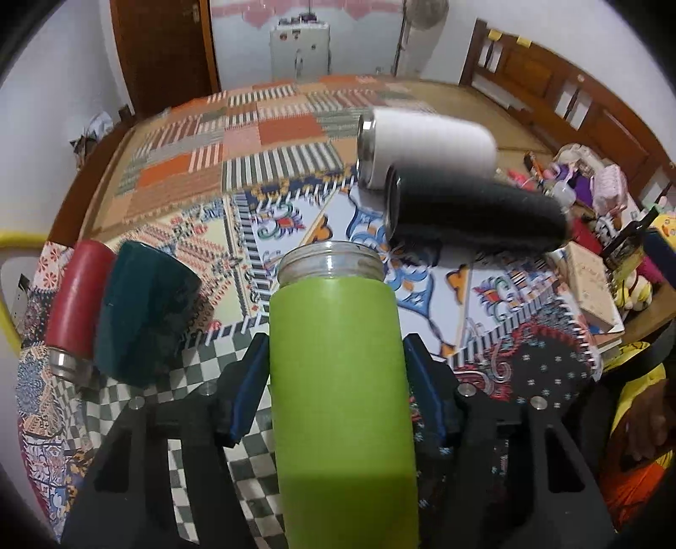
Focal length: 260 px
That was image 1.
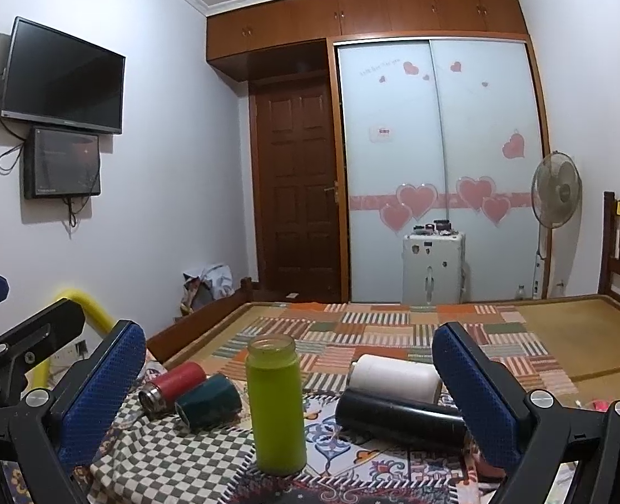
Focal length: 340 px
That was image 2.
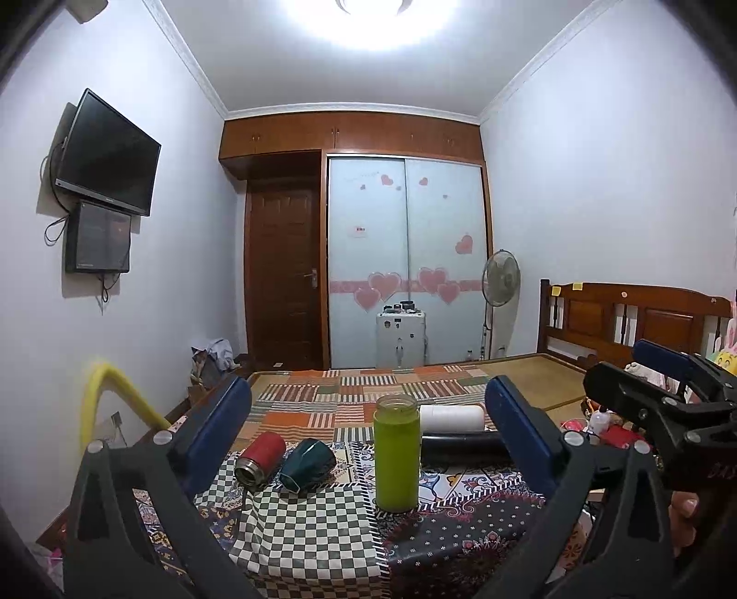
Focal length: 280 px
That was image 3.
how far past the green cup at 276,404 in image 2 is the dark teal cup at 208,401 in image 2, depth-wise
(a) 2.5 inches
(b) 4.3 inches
b
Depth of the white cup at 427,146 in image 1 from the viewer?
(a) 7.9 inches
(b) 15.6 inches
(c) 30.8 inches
a
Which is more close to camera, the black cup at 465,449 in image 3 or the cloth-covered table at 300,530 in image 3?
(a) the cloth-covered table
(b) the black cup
a
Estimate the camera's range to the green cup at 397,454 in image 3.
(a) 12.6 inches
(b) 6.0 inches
a
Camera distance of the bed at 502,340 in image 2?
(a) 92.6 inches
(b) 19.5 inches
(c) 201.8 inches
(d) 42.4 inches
d
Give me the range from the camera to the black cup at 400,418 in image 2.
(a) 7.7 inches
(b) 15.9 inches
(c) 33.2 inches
b
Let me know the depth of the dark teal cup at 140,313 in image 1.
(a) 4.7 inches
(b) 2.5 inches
a
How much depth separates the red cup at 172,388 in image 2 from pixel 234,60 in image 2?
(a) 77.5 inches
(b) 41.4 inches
a
